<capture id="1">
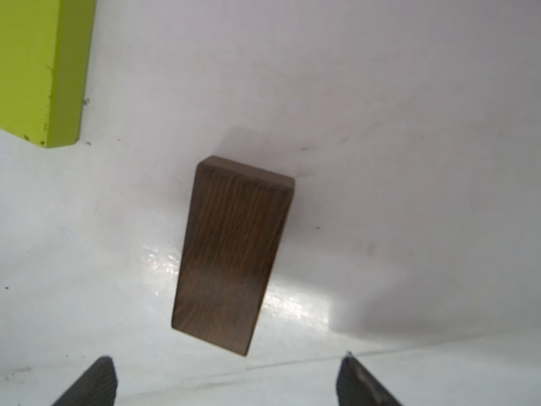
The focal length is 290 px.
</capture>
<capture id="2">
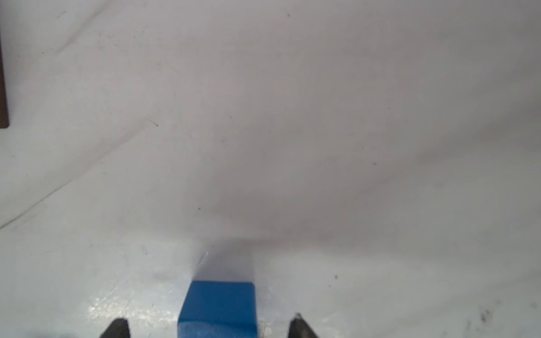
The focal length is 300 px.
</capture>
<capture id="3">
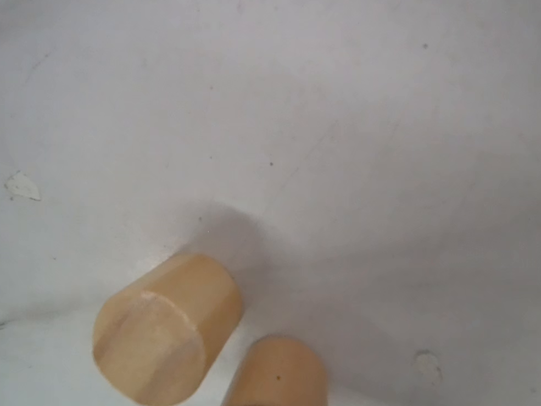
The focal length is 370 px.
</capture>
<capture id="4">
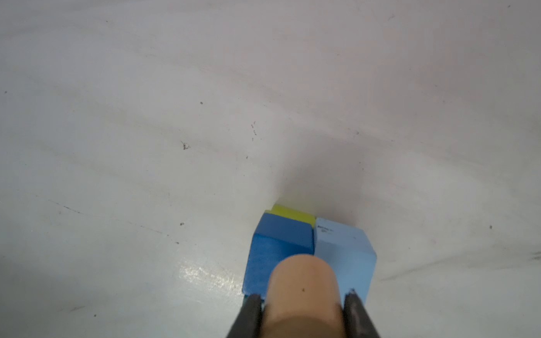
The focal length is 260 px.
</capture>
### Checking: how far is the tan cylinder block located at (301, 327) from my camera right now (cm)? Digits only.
7.7

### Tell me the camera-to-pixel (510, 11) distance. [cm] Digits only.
14.3

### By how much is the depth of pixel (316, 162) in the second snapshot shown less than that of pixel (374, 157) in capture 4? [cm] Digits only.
3.2

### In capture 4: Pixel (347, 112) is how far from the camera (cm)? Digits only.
16.7

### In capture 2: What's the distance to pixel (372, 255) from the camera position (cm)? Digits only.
14.2

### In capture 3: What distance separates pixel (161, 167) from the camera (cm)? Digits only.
11.3

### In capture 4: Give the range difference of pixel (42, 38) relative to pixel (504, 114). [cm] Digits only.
4.1

